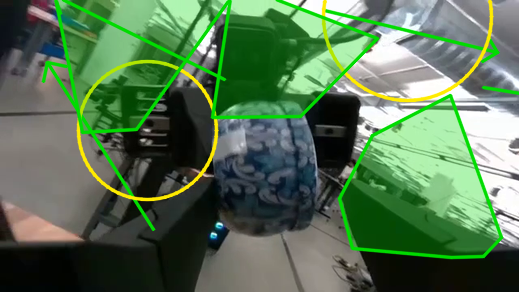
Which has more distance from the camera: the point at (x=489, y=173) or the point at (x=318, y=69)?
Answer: the point at (x=318, y=69)
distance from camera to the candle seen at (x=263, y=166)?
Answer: 0.10 m
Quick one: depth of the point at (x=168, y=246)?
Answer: 0.06 m
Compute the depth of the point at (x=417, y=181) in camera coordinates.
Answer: 4.40 m
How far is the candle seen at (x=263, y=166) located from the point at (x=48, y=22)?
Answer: 5.33 m
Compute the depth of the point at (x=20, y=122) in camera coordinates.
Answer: 2.72 m
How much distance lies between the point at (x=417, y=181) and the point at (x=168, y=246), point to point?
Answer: 5.15 m
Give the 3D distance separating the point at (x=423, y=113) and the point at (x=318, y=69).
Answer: 1.92 m
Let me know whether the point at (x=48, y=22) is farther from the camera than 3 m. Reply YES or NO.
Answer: YES
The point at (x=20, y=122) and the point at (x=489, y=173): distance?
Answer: 5.71 m
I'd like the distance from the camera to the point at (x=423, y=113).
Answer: 4.31 m
